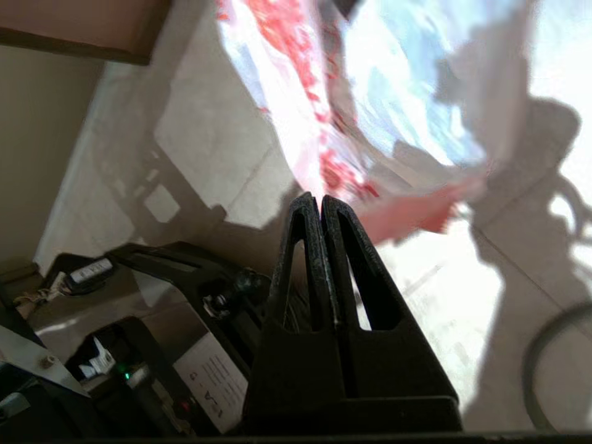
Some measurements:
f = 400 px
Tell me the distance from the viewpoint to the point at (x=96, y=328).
Maybe 0.532 m.

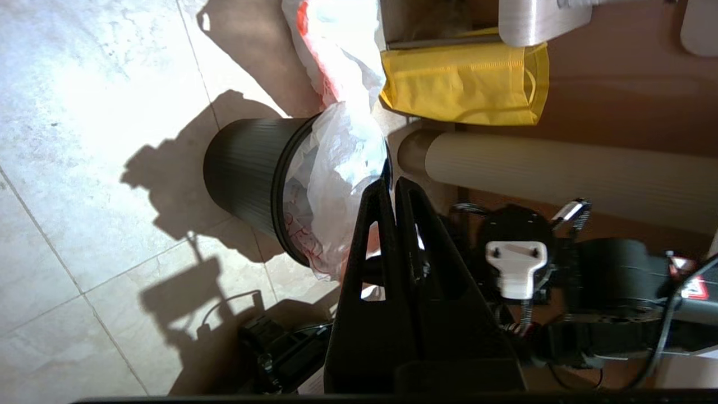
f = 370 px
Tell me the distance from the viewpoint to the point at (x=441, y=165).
Maybe 1.009 m.

